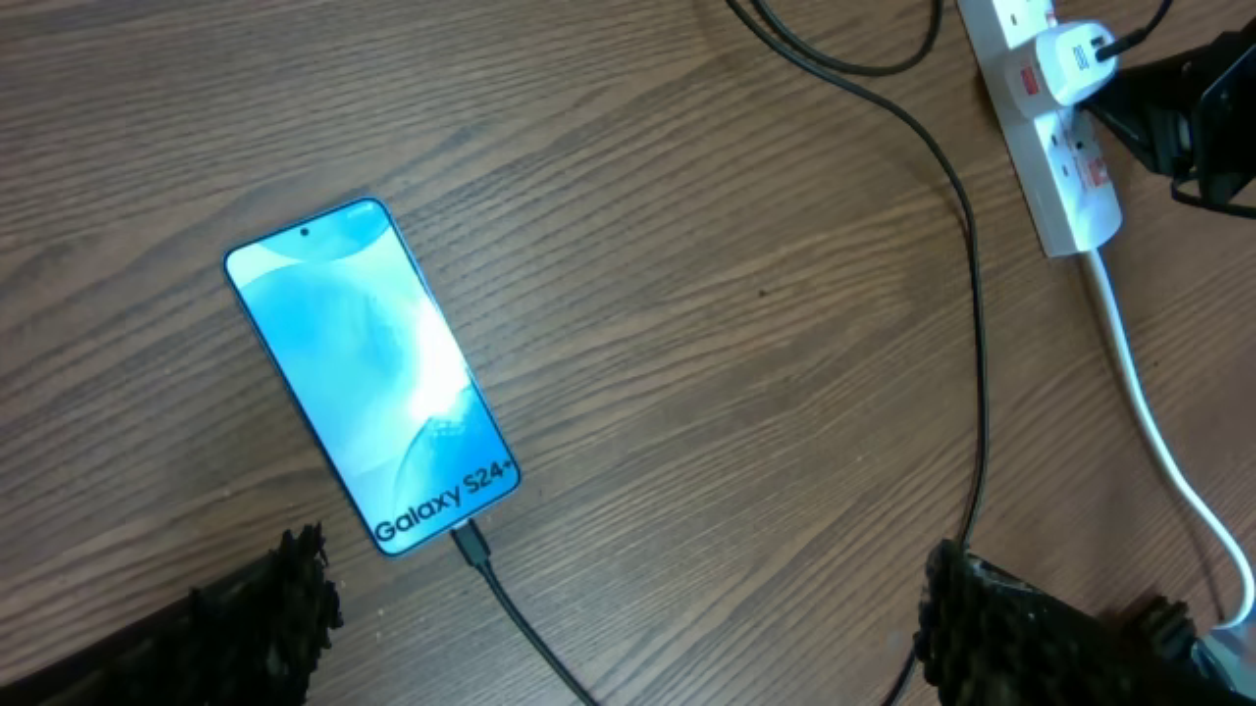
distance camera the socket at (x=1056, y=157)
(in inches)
17.2 inches.
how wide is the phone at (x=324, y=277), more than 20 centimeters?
No.
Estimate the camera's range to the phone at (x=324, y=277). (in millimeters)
289 millimeters.
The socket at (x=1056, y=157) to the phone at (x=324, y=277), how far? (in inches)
18.5 inches.
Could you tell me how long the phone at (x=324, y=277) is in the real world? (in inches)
6.1 inches.
